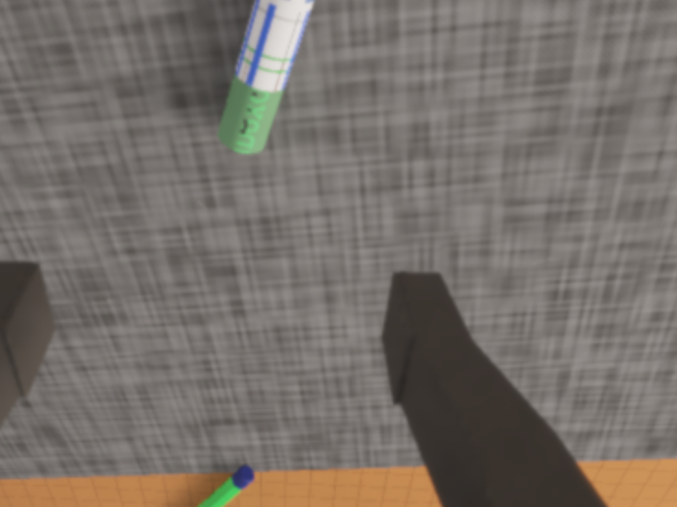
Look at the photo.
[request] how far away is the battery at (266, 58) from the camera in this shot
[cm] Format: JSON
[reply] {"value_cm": 19.6}
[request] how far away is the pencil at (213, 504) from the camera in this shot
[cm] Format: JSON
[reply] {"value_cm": 39.7}
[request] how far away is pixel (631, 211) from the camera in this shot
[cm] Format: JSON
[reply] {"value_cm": 26.6}
